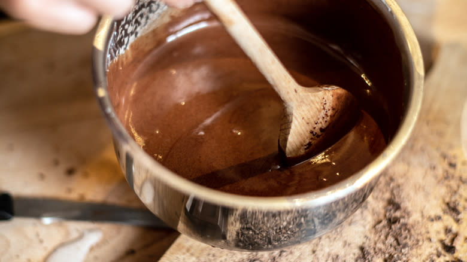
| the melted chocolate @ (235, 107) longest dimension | 145 millimeters |
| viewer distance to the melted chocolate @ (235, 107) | 347 millimeters |
